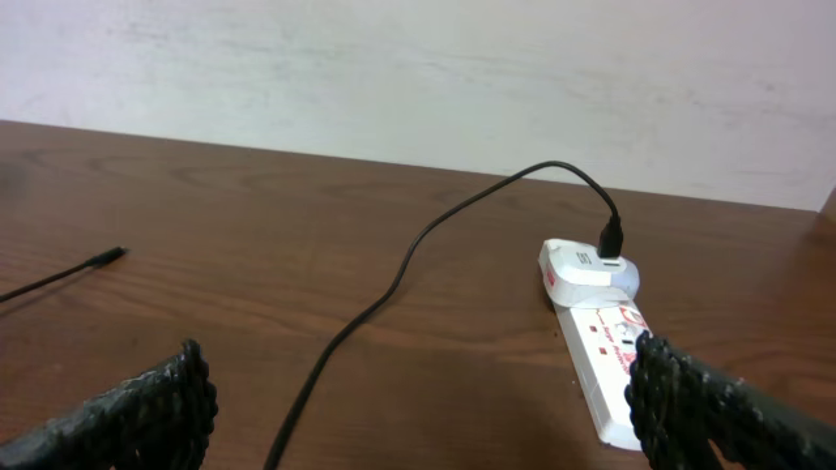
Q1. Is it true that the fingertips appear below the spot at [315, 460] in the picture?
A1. no

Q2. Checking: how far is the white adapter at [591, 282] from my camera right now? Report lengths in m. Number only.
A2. 0.324

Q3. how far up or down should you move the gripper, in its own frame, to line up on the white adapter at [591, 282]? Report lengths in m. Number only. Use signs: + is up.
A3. -0.098

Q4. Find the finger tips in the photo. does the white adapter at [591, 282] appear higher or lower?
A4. higher

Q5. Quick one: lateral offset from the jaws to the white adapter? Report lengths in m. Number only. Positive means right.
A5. 0.134

